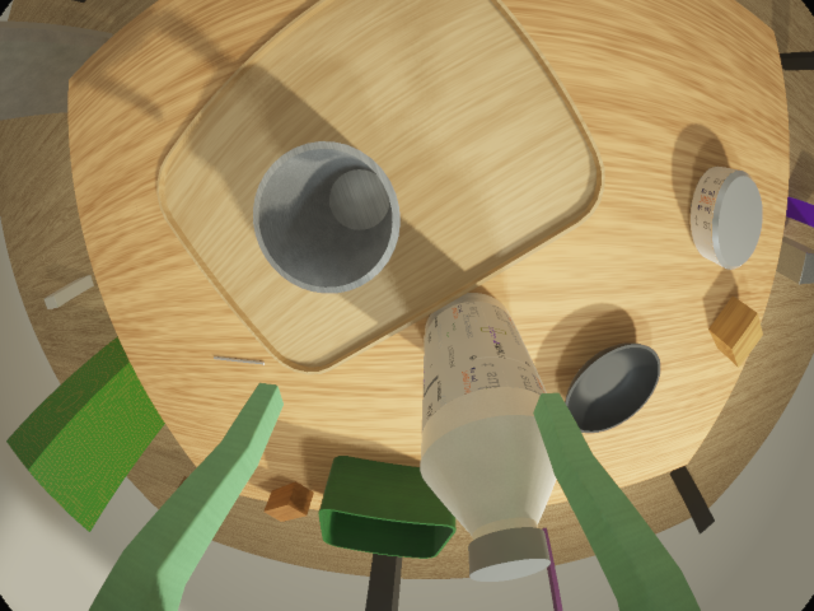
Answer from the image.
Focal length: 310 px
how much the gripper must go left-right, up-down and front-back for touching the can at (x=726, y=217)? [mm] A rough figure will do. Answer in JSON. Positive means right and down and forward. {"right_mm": 241, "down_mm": -62, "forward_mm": 97}
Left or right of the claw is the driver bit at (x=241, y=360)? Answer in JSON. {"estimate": "left"}
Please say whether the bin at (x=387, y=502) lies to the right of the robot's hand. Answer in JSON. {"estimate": false}
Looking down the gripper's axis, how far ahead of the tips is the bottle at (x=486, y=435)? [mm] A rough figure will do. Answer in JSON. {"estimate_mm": 9}
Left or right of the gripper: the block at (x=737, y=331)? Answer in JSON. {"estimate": "right"}
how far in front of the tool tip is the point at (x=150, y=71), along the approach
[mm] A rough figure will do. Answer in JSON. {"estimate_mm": 153}
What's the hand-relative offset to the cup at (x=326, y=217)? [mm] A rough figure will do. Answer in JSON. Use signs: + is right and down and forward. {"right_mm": -55, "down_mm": -30, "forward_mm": 123}
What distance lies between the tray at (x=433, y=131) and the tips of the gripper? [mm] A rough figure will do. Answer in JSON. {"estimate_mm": 161}
